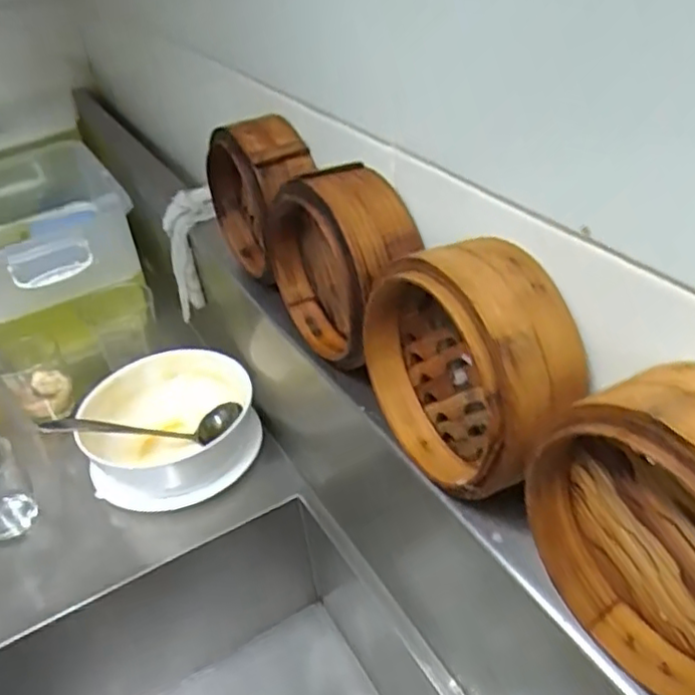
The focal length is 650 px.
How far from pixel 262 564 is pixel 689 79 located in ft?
2.921

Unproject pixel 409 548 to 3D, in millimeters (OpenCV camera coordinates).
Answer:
(75, 245, 792)

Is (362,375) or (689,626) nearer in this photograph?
(689,626)

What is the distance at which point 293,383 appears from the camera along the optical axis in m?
0.775

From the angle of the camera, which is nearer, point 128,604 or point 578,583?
point 578,583

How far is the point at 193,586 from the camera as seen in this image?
68.3 cm

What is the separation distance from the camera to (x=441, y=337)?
403 millimetres

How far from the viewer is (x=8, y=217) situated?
4.428 ft

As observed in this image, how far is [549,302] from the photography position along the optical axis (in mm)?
344

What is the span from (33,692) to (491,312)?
59.7cm

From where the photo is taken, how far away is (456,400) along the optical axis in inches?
16.02

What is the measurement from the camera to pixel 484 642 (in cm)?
79.6

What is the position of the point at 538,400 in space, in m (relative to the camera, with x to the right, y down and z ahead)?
(0.099, 0.027, 0.337)

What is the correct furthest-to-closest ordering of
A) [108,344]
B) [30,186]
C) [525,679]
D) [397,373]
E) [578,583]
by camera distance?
[30,186] > [108,344] > [525,679] > [397,373] > [578,583]

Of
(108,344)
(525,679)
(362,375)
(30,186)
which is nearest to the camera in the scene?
(362,375)

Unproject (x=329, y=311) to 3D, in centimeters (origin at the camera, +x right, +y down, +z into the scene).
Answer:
(-1.5, -3.0, 54.4)

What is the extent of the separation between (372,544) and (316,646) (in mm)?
134

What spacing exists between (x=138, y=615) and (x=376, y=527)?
0.916 feet

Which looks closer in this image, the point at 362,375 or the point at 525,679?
the point at 362,375

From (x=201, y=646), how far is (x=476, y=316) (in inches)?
23.24

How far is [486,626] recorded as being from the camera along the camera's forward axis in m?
0.794

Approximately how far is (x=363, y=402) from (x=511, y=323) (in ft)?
0.579

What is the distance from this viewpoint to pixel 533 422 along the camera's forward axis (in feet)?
1.092
